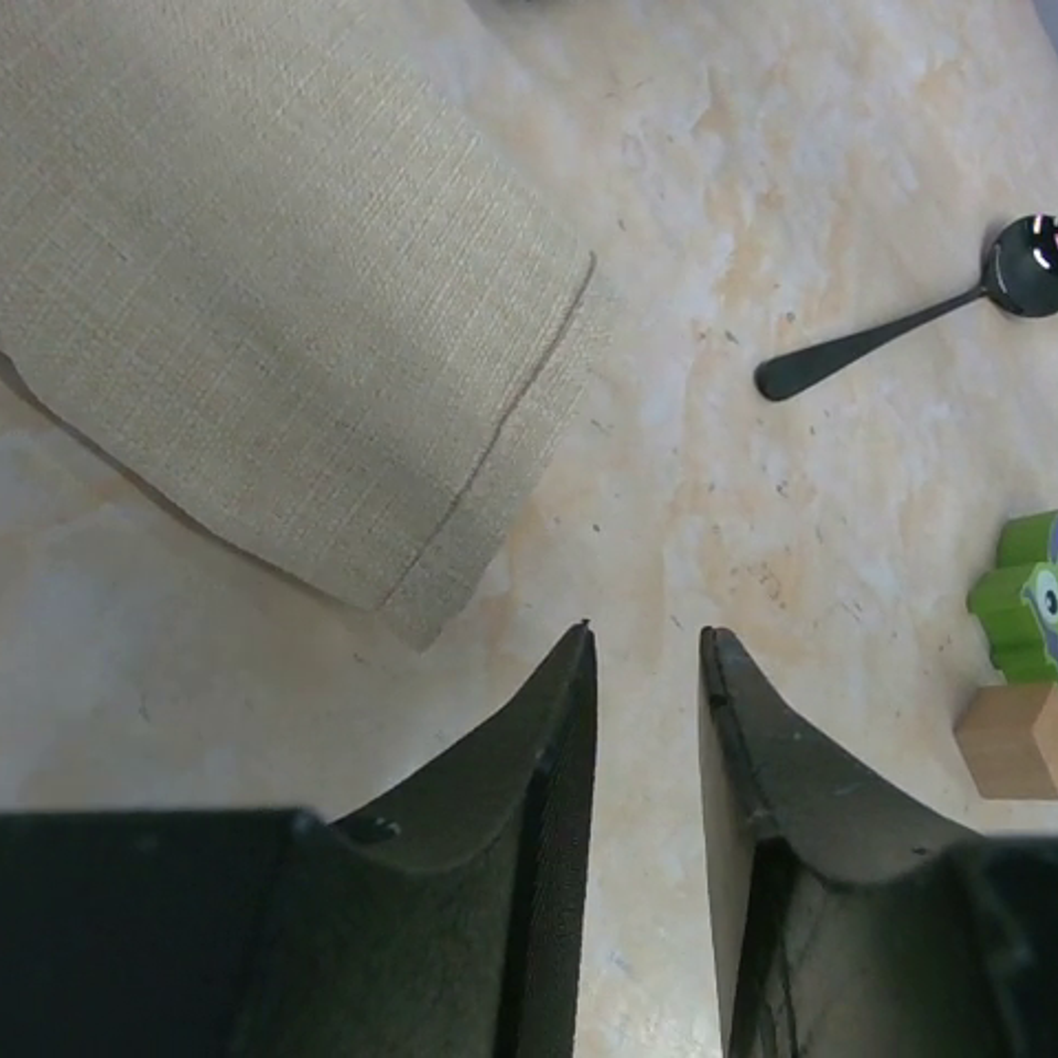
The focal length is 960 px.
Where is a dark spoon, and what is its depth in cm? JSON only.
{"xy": [1032, 281], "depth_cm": 36.2}
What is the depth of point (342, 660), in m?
0.158
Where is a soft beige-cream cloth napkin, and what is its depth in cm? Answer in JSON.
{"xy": [175, 186], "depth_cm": 13.8}
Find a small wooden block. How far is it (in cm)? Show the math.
Position in the image: (1019, 732)
Edges: (1020, 686), (1020, 799)
Size in pixels = 799 - 686 = 113 px
True size ≈ 3.3 cm
Depth = focal length × true size / size in pixels = 960 × 3.3 / 113 = 28.0 cm
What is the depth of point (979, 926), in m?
0.031
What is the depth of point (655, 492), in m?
0.217
